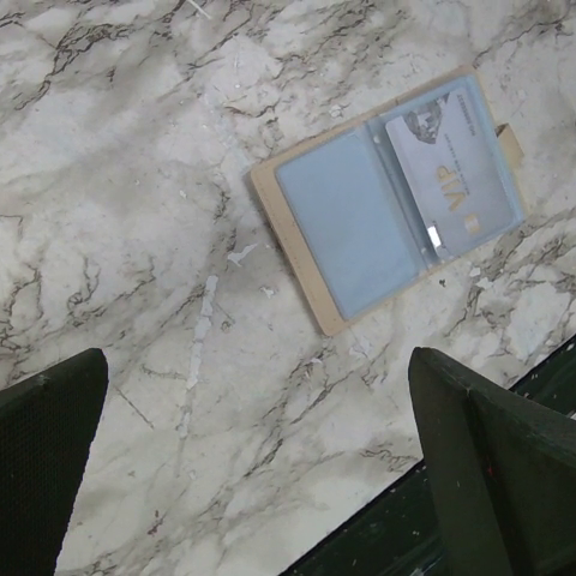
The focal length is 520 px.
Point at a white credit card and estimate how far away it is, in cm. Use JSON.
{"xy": [442, 144], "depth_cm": 30.1}
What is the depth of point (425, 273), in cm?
31.5
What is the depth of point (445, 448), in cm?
12.0
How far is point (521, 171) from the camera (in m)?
0.34
